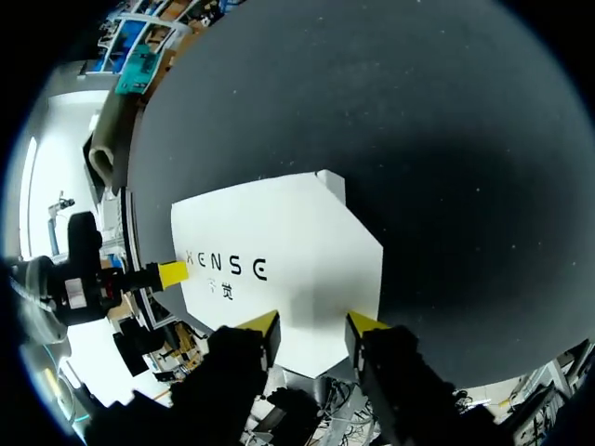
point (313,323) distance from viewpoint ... 12.0 centimeters
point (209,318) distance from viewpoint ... 18.4 centimeters
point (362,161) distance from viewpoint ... 13.1 centimeters
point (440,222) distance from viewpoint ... 11.2 centimeters
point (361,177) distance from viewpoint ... 13.4 centimeters
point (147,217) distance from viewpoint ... 37.1 centimeters
